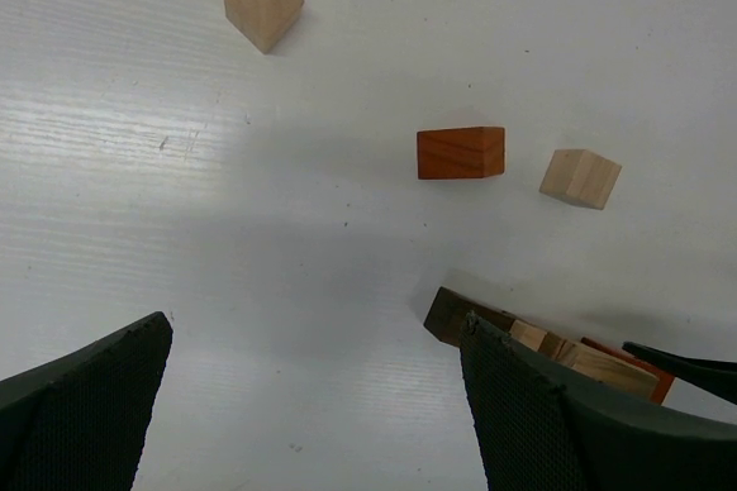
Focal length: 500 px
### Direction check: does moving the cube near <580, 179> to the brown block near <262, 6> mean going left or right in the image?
left

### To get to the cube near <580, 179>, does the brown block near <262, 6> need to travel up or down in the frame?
down

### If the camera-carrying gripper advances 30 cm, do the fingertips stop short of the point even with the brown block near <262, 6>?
no

